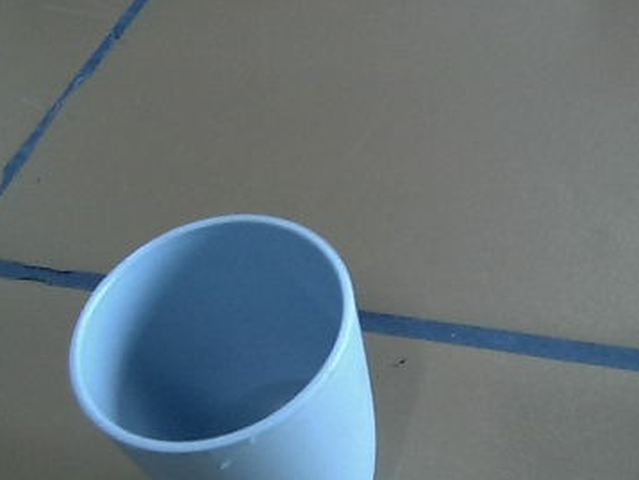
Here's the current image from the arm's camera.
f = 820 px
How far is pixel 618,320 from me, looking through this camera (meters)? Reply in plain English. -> About 0.319 meters from the camera.
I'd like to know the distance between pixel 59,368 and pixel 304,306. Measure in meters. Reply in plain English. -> Somewhere around 0.153 meters.
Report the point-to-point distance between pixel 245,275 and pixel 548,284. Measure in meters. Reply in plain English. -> Close to 0.141 meters.
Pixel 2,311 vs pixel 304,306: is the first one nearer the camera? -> No
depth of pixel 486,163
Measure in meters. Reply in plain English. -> It's about 0.393 meters away.
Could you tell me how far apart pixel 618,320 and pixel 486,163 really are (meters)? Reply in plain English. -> Around 0.109 meters.
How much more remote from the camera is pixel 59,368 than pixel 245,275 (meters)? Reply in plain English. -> by 0.105 meters
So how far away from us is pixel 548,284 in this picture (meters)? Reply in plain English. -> Roughly 0.338 meters.
